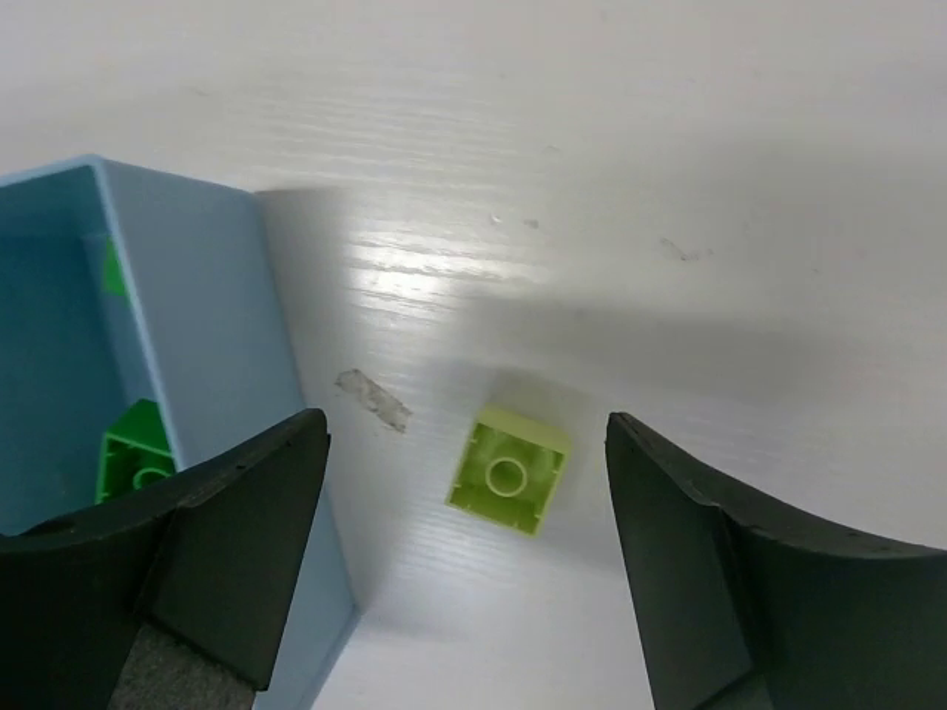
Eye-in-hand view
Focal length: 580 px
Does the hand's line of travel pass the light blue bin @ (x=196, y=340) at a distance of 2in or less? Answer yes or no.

No.

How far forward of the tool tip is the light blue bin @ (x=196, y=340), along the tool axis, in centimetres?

Ignoring sideways offset, the light blue bin @ (x=196, y=340) is ahead of the fingertips along the tool axis by 2.0cm.

